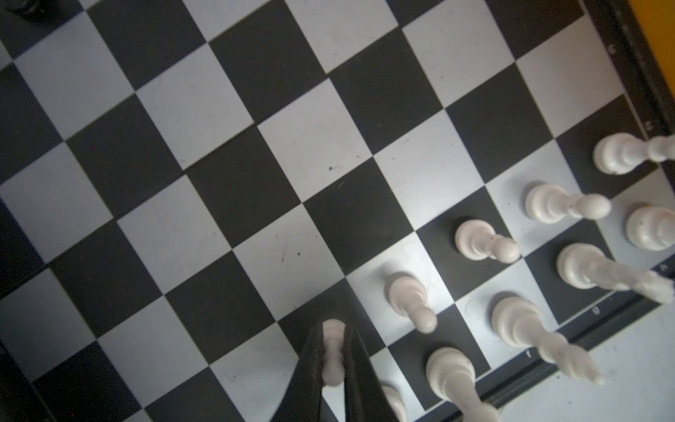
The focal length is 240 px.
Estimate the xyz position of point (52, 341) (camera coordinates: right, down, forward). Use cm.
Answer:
(-12.4, 5.6, 10.4)

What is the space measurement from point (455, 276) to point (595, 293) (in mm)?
66

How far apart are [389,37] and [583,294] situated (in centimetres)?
13.8

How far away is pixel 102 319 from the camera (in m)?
0.104

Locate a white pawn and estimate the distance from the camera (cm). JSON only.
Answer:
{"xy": [332, 359], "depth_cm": 8.7}

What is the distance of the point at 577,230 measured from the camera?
0.106 m

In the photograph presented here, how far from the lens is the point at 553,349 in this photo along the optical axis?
0.272 feet

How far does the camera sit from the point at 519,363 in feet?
0.357

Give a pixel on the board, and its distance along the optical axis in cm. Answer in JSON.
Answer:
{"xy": [219, 146], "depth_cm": 10.0}

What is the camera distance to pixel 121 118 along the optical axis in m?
0.099

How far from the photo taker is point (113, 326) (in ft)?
0.342

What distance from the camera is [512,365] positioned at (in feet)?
0.357

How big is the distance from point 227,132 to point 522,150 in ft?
0.416

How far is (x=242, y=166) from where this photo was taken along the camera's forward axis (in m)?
0.101

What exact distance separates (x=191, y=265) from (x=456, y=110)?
0.130 meters

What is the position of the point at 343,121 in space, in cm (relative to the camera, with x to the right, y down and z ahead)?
(0.4, -3.3, 10.1)
